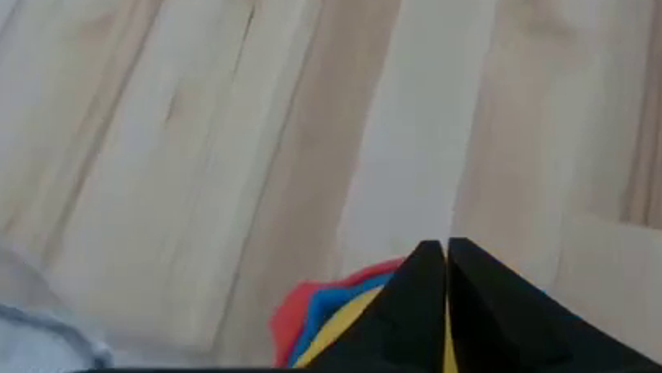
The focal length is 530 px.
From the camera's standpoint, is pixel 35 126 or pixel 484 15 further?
pixel 35 126

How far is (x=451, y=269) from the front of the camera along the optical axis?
9.0 centimetres

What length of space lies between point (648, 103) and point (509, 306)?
0.565 ft

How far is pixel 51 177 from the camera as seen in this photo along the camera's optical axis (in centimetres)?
23.8

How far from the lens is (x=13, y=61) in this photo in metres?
0.258

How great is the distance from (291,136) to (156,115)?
6.1cm

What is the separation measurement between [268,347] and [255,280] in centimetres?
2.5

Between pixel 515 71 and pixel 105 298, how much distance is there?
189mm

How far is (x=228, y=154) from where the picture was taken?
8.92 inches

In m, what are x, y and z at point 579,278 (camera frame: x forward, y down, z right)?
(0.188, 0.034, 0.092)

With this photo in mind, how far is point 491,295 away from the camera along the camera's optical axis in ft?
0.249

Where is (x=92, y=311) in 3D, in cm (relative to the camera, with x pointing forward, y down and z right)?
(21.9, 4.8, -9.2)

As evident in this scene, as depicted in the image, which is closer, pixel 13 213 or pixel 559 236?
pixel 559 236

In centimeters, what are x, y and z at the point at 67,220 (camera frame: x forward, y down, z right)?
(23.1, 1.3, -10.7)

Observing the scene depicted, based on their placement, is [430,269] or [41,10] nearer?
[430,269]

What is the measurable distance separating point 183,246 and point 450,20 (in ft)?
0.479

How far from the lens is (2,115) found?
0.251 meters

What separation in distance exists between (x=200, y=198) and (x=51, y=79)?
9.4cm

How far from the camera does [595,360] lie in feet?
0.185

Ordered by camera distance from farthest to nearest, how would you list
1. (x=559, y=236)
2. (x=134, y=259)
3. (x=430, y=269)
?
(x=134, y=259) → (x=559, y=236) → (x=430, y=269)

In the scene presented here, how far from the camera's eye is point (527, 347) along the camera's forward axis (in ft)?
0.199

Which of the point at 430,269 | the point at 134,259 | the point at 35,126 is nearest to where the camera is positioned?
the point at 430,269

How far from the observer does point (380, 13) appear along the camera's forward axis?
232mm
